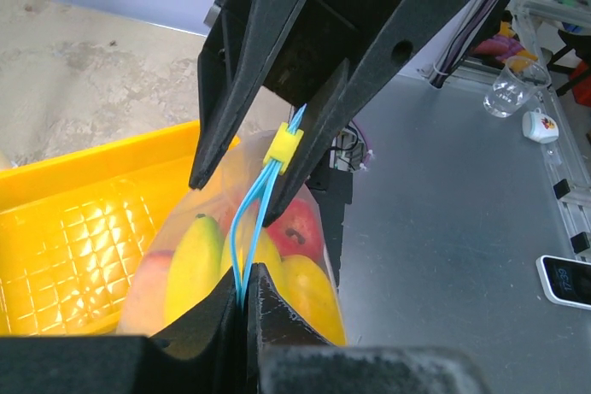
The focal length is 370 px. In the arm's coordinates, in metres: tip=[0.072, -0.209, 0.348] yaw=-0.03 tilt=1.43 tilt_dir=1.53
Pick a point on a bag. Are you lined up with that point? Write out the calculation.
Bag: at (301, 281)
Spot straight below the gripper: (222, 388)
Gap right in the image ≈ 0.032 m
Gap up in the image ≈ 0.015 m
Image right, in the arm's axes = (cos(yaw), sin(yaw)) = (cos(-0.03), sin(-0.03)) = (1.000, -0.030)
Image up, in the arm's axes = (-sin(yaw), cos(yaw)) = (0.030, 1.000)
Move = gap right × image right + gap up × image up = 0.032 × (1.000, -0.030) + 0.015 × (0.030, 1.000) = (0.032, 0.014) m
New position = tip + move = (0.072, -0.209) + (0.032, 0.014) = (0.104, -0.195) m
Distance to move = √(0.032² + 0.014²) = 0.035 m
Lined up (within 0.02 m)? 0.035 ≥ 0.02, so no
